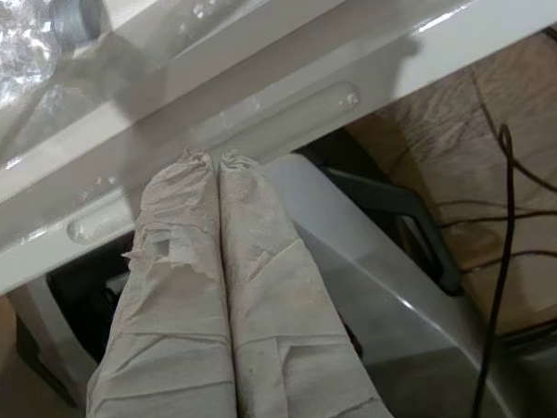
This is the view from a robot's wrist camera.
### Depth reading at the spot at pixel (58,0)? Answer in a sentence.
It's 13.3 in away.

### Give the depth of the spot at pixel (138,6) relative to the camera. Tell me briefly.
14.1 in or so.

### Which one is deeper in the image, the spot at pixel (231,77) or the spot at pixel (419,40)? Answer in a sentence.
That would be the spot at pixel (231,77).

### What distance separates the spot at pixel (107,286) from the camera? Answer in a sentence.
The spot at pixel (107,286) sits about 28.2 in away.

